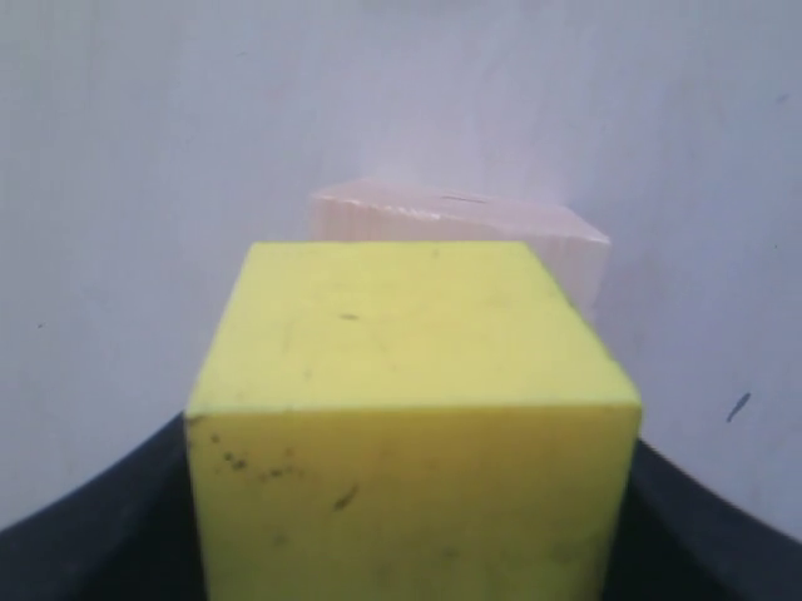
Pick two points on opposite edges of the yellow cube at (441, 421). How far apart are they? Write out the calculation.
Real size ≈ 5.1 cm
Edges: (186, 421), (640, 421)
Size in pixels = 640 − 186 = 454 px
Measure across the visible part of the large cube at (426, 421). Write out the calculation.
Real size ≈ 5.0 cm
Edges: (187, 421), (638, 421)
Size in pixels = 638 − 187 = 451 px
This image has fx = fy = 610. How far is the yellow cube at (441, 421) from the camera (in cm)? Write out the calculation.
Depth = focal length × real size / size in pixels = 610 × 5.1 / 454 = 6.9 cm
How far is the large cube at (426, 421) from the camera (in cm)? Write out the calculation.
Depth = focal length × real size / size in pixels = 610 × 5.0 / 451 = 6.8 cm
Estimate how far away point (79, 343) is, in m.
0.26
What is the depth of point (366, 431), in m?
0.07
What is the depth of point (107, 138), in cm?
24.1
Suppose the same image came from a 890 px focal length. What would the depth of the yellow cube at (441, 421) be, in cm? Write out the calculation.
Depth = focal length × real size / size in pixels = 890 × 5.1 / 454 = 10.0 cm
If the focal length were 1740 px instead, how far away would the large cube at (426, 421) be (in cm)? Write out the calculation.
Depth = focal length × real size / size in pixels = 1740 × 5.0 / 451 = 19.3 cm
